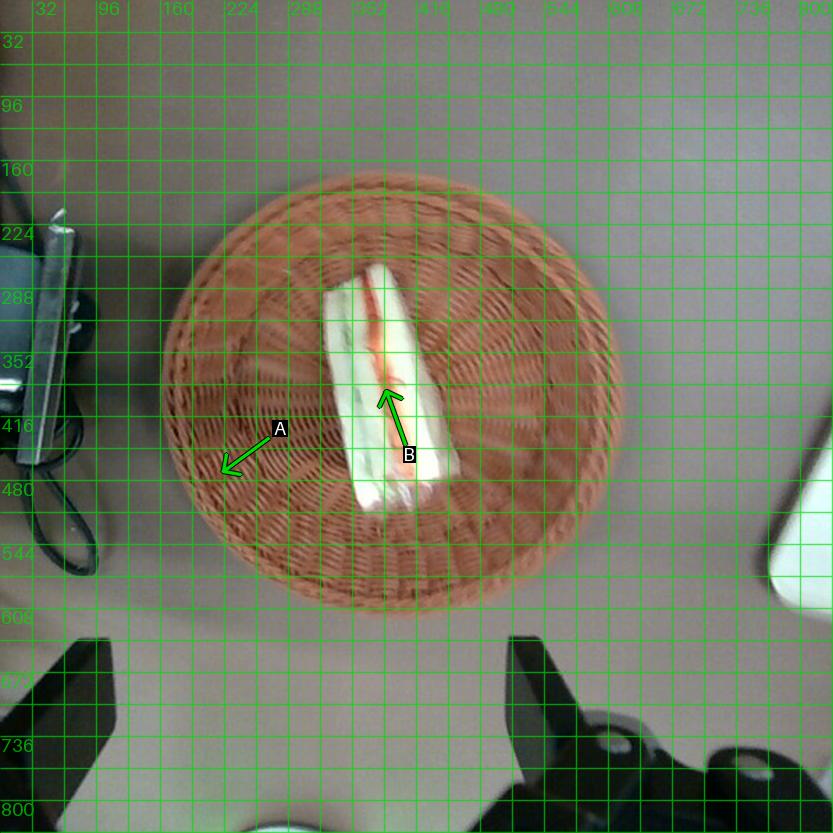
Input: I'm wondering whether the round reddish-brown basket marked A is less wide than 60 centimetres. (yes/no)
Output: yes
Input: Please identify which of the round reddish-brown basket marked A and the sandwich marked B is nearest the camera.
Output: the sandwich
